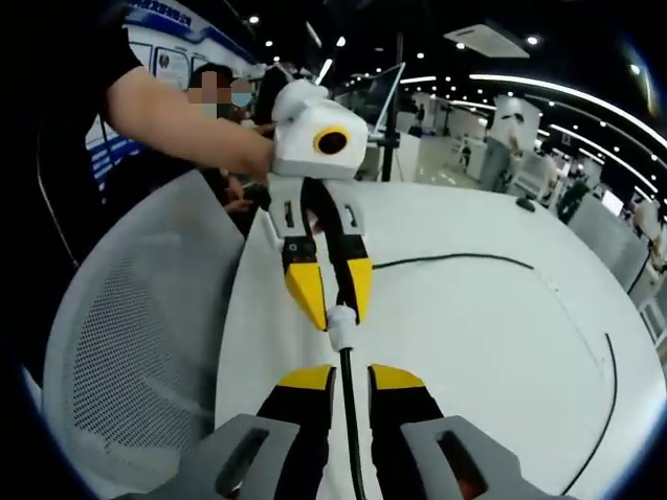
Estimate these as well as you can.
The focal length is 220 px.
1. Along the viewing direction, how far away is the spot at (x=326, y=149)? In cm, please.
Roughly 16.1 centimeters from the viewpoint.
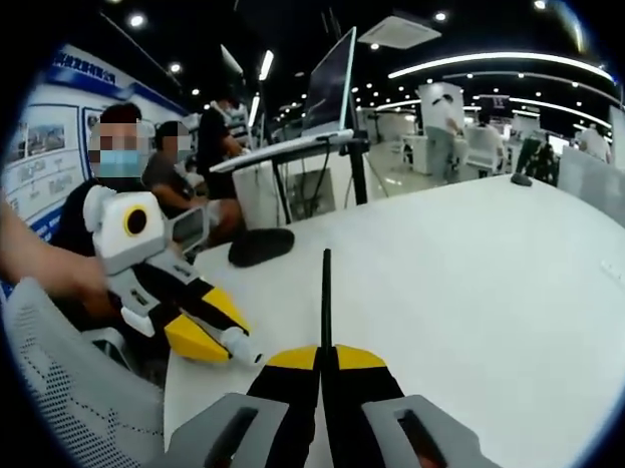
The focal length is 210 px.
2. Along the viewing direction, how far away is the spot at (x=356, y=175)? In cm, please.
Roughly 56.4 centimeters from the viewpoint.
